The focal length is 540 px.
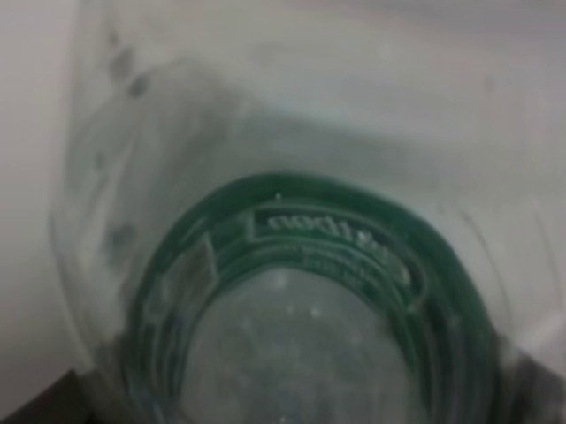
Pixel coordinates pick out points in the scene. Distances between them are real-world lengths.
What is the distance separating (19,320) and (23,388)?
24 millimetres

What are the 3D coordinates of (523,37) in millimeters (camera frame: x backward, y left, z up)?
(-249, -109, 80)

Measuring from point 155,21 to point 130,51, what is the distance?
20mm

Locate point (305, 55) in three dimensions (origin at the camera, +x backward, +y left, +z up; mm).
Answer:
(-259, -10, 76)

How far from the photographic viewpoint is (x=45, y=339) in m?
0.19

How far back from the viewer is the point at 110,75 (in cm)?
24.7

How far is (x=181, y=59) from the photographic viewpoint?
0.26 meters

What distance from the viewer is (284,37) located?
261mm

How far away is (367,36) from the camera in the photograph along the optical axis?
259 millimetres

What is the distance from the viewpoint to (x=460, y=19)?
25.6 centimetres

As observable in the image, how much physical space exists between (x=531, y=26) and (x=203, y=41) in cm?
15.2

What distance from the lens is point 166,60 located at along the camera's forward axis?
255mm

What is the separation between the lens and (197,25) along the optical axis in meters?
0.26

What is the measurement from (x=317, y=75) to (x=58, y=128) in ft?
0.39

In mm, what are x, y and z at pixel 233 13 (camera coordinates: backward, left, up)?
(-261, 25, 96)

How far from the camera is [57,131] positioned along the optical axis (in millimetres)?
230

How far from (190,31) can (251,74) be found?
0.04m
